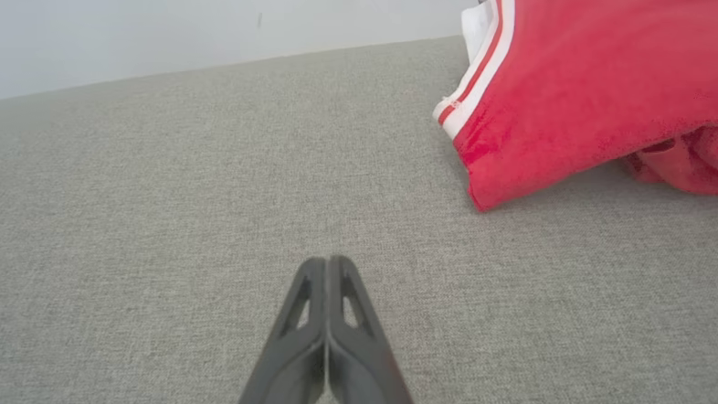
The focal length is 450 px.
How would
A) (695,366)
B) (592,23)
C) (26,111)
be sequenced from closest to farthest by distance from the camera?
1. (695,366)
2. (592,23)
3. (26,111)

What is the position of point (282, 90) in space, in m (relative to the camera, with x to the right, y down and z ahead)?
(-0.052, -0.076, 0.311)

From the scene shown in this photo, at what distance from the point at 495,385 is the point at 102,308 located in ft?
0.504

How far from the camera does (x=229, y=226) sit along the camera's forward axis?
20.5 centimetres

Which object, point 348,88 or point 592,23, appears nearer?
point 592,23

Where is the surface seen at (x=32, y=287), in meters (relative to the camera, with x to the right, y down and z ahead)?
(-0.141, 0.037, 0.185)

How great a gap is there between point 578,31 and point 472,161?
7.4 centimetres

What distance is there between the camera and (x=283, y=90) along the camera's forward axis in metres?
0.313

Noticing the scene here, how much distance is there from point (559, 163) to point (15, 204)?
260mm

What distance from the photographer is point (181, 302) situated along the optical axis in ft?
0.579

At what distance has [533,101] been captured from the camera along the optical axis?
18.8 cm

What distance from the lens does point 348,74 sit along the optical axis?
1.072 ft

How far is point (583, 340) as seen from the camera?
15.6 centimetres

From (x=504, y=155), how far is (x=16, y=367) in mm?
207

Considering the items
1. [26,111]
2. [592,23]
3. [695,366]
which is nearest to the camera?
[695,366]

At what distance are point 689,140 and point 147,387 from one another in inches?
8.79

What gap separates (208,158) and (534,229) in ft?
0.560

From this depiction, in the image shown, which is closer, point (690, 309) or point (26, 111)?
point (690, 309)

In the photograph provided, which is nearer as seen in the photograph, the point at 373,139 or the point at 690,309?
the point at 690,309

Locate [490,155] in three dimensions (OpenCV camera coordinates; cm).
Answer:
(5.5, -1.9, 19.0)

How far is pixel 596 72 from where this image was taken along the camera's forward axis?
0.185m

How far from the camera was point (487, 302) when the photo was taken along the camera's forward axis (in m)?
0.168

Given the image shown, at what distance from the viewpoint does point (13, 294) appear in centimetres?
18.2
